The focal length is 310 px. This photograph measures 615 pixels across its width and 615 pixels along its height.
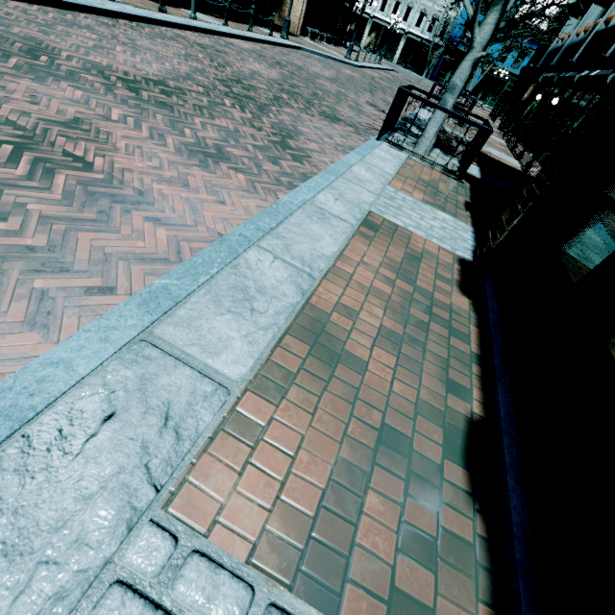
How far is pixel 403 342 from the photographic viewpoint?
242 centimetres

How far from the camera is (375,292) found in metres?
2.77

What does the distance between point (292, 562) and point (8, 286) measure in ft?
7.09

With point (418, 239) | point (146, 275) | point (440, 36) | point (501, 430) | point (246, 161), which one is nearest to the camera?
point (501, 430)

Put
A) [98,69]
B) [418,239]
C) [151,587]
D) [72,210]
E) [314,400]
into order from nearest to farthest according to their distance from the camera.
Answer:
1. [151,587]
2. [314,400]
3. [72,210]
4. [418,239]
5. [98,69]

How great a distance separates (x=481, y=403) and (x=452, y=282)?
5.08 ft

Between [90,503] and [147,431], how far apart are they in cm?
31

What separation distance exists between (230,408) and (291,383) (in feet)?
1.29

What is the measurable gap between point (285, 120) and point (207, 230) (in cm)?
456

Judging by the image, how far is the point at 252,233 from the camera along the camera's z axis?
274 centimetres

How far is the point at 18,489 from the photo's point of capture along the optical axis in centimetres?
113

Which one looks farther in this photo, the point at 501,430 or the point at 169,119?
the point at 169,119

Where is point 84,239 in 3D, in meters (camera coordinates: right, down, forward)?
(-1.65, -0.50, 2.28)

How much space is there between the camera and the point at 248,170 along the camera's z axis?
4004mm

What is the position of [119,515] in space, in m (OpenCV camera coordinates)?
(-0.72, 0.79, 1.17)

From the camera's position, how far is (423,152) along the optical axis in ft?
23.7

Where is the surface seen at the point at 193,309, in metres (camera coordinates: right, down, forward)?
(-0.73, 0.02, 1.96)

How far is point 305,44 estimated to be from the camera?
18516 mm

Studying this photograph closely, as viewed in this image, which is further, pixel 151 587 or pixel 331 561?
pixel 331 561

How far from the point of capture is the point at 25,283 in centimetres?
188

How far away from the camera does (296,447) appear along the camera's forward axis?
1586 millimetres

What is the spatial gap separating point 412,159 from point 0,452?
7587mm

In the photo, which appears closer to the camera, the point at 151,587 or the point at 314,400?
the point at 151,587
